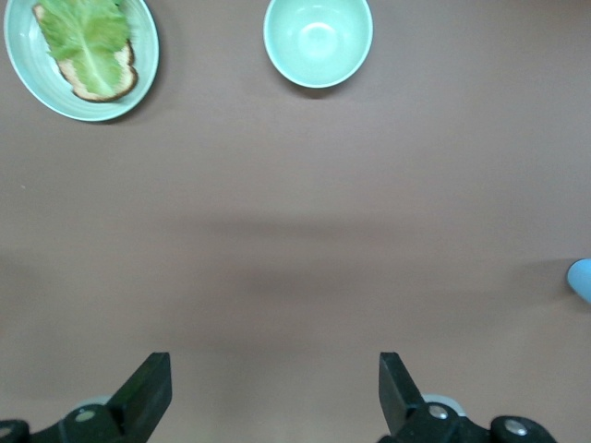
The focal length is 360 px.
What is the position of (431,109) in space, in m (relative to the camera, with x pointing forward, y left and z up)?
(0.516, -0.193, 0.168)

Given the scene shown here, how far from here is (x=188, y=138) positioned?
524 mm

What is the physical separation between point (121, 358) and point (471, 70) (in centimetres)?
71.2

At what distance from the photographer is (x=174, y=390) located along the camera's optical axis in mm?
615

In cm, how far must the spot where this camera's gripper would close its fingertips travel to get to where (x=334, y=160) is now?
40.5

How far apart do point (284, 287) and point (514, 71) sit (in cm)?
46.4

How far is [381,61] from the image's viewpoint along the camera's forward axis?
0.50 metres

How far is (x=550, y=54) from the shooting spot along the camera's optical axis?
500 mm

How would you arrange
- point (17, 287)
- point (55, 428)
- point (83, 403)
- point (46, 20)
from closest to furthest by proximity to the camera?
point (55, 428) < point (46, 20) < point (17, 287) < point (83, 403)

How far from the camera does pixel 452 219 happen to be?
0.55 meters

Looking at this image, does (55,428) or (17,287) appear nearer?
(55,428)

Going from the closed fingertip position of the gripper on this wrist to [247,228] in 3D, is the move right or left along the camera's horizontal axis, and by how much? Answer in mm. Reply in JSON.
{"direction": "left", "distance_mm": 67}

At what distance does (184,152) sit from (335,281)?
1.002 ft

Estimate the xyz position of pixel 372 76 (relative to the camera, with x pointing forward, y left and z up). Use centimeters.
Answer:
(50.6, -10.5, 21.2)

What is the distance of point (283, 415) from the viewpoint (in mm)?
626

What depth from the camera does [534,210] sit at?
0.55 m

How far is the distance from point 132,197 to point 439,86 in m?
0.48

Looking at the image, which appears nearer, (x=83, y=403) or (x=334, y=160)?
(x=334, y=160)

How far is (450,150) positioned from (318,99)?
0.688ft

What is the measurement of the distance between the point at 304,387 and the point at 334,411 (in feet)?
0.24

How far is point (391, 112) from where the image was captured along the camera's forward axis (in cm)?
51.6

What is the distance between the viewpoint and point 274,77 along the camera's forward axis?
507mm

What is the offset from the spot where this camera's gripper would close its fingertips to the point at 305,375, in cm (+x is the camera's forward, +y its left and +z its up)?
(44.4, -2.2, -19.3)

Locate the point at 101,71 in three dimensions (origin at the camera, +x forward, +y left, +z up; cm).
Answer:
(46.7, 26.0, 20.3)

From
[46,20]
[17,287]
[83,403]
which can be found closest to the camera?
[46,20]

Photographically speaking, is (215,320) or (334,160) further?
(215,320)

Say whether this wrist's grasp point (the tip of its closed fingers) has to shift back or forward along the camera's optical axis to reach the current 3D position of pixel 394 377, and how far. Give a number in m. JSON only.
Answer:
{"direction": "back", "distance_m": 0.038}
